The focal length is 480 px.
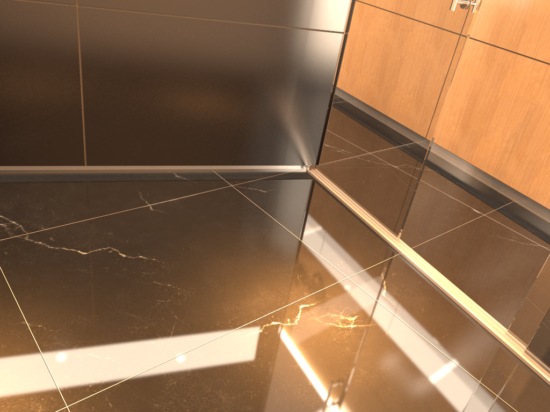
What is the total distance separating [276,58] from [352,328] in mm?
1608

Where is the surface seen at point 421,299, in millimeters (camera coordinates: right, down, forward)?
(702, 445, 2275)

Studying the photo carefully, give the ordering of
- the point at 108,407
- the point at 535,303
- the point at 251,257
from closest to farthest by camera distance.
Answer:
the point at 108,407, the point at 535,303, the point at 251,257

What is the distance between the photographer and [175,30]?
2.53 meters

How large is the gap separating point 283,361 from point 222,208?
3.64 feet

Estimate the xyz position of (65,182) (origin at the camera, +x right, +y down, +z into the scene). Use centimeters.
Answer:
(-118, -13, 268)

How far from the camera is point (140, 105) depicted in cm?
269

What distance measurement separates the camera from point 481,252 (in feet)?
8.93

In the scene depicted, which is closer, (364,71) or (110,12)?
(110,12)

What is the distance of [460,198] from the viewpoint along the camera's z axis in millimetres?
3290

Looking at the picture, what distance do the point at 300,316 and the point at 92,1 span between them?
5.96 ft

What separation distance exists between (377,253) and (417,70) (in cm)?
96

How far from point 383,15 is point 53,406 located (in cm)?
232

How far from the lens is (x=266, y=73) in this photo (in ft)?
9.22

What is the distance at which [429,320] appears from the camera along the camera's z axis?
2.15 metres

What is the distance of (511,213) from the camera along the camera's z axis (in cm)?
321

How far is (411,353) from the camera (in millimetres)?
1958

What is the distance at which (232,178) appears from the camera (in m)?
3.03

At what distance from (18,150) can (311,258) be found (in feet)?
5.58

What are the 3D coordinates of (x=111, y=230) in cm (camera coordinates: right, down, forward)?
(-81, 12, 237)

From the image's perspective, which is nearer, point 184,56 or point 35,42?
point 35,42

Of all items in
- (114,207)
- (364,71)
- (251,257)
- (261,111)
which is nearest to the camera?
(251,257)
